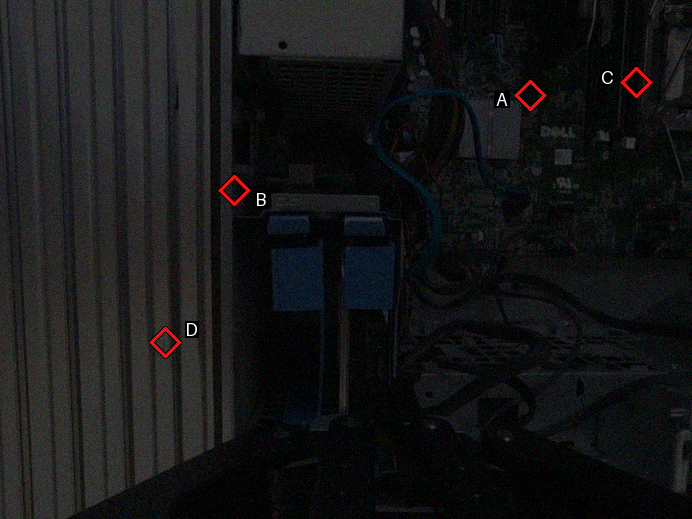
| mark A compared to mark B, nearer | mark B |
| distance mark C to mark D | 390 millimeters |
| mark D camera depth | 322 millimeters |
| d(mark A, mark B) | 245 millimeters |
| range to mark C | 299 millimeters |
